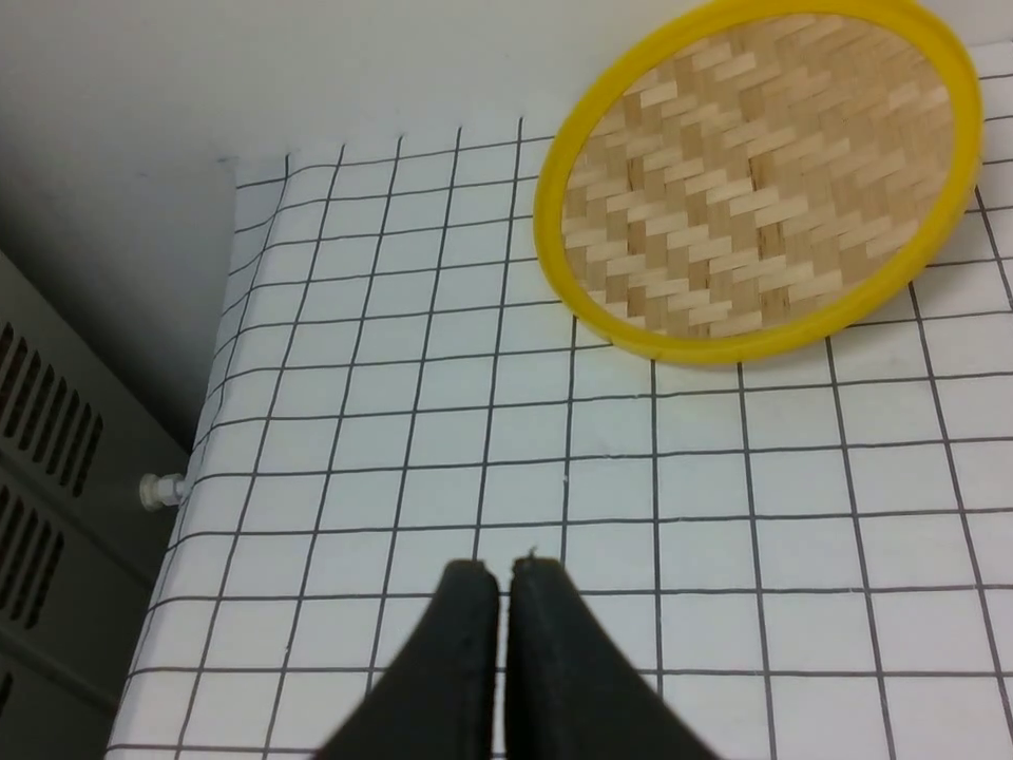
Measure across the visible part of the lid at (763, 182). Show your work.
True size ≈ 26.3 cm
Edges: (537, 182), (974, 182)
Apparent size = 974 − 537 = 437 px
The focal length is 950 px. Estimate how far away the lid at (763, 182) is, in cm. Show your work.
Distance from the camera = focal length × true size / apparent size = 950 × 26.3 / 437 = 57.2 cm
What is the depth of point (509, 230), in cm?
65.7
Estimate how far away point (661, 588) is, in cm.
47.3
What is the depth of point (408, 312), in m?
0.63
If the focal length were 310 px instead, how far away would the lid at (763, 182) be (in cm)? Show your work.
Distance from the camera = focal length × true size / apparent size = 310 × 26.3 / 437 = 18.7 cm
